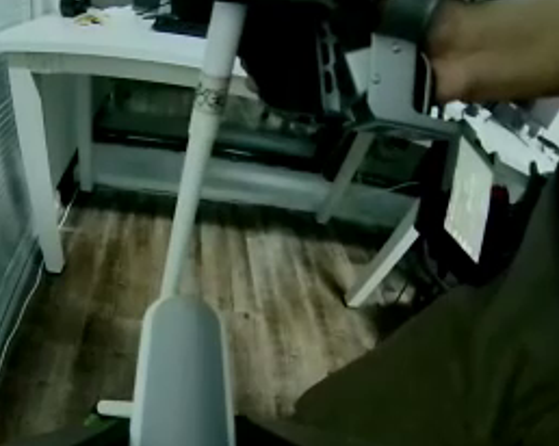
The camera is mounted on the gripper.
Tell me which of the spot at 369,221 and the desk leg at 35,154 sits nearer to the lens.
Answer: desk leg at 35,154
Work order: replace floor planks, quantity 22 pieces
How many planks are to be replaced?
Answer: 22 pieces
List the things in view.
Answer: White desk, white pole, arm, wood-look floor, cables
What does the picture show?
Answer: A white pole with a wide grey-and-white lower part stands in front of a white desk on a wood-look floor, with a person's arm at the upper right.
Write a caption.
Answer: A white pole with a grey lower section in front of a white desk.
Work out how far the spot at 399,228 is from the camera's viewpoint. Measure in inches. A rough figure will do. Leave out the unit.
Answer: 48
